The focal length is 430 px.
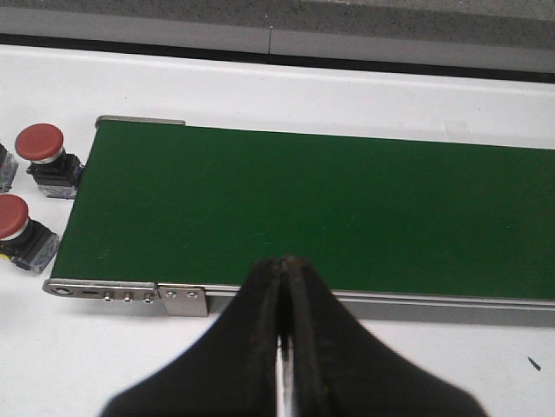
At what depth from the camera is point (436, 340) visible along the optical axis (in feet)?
1.233

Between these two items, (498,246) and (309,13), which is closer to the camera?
(498,246)

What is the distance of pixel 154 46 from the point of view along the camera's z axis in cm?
52.7

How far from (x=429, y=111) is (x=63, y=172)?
404mm

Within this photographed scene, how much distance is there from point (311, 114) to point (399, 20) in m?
0.139

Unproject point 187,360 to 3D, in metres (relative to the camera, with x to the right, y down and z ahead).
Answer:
(-0.014, 0.025, 0.065)

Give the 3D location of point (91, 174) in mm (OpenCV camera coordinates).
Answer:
(-154, -14, 355)

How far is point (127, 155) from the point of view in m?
0.367

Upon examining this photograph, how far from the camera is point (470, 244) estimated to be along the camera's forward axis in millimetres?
348

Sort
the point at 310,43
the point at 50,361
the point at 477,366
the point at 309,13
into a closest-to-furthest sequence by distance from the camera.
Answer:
the point at 50,361, the point at 477,366, the point at 309,13, the point at 310,43

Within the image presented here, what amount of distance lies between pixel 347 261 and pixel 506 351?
0.173 m

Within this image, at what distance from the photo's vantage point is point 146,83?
1.645 ft

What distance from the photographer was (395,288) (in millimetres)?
323

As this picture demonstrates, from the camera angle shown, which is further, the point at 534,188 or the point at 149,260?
the point at 534,188

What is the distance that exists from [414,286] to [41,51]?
1.603 ft

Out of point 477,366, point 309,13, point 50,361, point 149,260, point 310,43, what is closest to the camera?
point 149,260

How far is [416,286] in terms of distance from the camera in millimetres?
325

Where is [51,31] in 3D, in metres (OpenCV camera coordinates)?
(-0.267, -0.187, 0.508)

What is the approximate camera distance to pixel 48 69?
50.0cm

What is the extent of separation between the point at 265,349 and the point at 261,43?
494 millimetres

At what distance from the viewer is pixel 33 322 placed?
35.4 cm

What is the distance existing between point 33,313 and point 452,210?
361 millimetres

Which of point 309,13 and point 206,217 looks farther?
point 309,13
